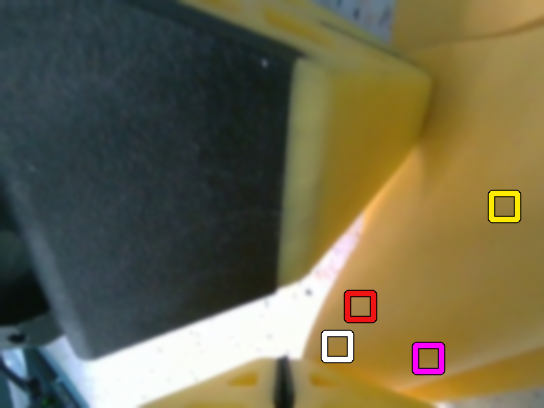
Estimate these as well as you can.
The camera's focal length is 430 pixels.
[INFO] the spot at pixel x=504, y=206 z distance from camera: 7.1 cm.
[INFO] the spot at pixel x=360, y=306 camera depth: 9.6 cm.
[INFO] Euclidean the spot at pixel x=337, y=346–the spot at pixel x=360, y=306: 1.3 cm.
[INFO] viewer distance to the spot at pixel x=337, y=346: 10.2 cm.
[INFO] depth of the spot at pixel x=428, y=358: 8.5 cm.
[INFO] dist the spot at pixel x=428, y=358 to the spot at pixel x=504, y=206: 3.5 cm.
